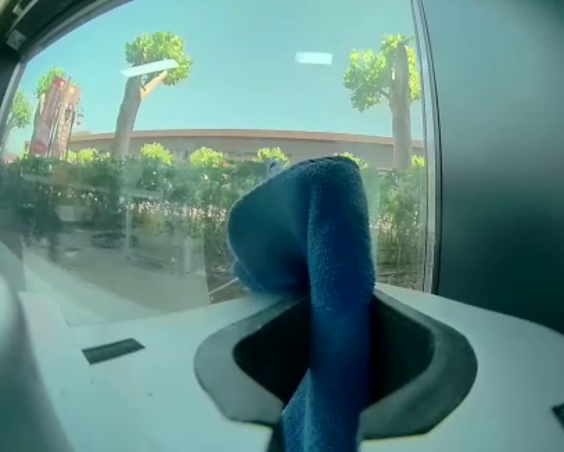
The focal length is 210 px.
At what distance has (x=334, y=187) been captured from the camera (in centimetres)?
8.8

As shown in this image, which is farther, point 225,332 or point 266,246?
point 266,246

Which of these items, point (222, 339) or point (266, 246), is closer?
point (222, 339)

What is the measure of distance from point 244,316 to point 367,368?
0.06 metres

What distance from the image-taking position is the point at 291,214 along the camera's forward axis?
0.343ft

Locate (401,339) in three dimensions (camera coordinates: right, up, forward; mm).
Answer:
(41, -44, 67)

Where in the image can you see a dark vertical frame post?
[536, 136]

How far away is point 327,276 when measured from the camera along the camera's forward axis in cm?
8.5

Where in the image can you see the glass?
[204, 151]

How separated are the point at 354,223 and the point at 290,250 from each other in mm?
38

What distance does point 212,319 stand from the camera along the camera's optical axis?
7.3 cm

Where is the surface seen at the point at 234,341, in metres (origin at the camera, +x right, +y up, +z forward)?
(-0.015, -0.034, 0.061)

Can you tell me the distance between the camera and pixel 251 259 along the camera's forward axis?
0.12 metres

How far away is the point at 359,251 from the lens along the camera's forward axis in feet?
0.27

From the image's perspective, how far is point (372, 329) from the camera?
0.269 feet

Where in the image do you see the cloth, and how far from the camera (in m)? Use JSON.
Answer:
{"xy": [320, 290], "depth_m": 0.086}

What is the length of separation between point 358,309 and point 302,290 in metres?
0.03

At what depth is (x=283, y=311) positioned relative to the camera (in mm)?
80

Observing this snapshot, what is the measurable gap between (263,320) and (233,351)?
0.68 inches
